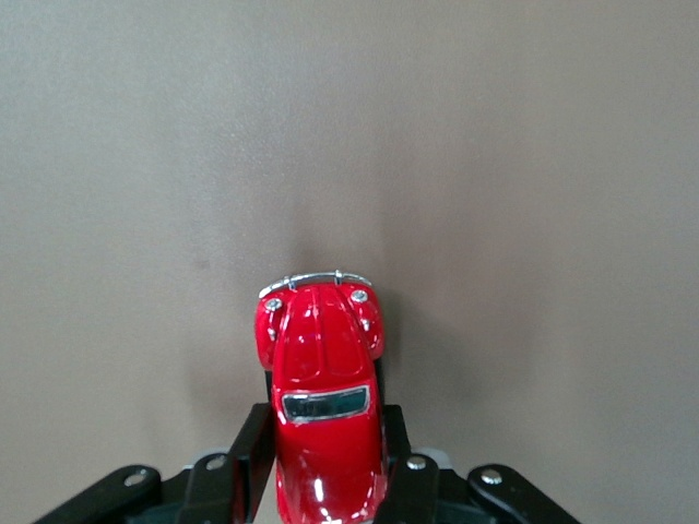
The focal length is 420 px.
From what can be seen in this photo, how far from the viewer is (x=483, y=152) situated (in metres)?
0.16

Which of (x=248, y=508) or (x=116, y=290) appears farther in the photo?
(x=116, y=290)

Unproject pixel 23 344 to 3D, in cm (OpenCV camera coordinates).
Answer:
(-12.8, 3.0, 16.3)

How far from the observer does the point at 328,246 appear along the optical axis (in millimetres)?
165

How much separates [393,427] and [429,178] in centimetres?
9.2

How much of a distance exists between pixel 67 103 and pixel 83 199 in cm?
3.5

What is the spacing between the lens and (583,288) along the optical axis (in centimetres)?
17.3

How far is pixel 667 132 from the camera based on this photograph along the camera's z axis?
6.55 inches

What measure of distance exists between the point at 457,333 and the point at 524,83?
10.1 centimetres

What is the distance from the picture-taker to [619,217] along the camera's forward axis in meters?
0.17

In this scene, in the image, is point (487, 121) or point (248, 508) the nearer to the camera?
point (248, 508)

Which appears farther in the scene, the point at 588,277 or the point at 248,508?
the point at 588,277

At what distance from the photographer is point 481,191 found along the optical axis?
165 mm

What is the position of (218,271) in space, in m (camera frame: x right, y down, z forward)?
(-0.052, 0.002, 0.164)

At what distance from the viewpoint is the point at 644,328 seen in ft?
0.58

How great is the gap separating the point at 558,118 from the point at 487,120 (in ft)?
0.09

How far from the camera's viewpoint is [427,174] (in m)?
0.16
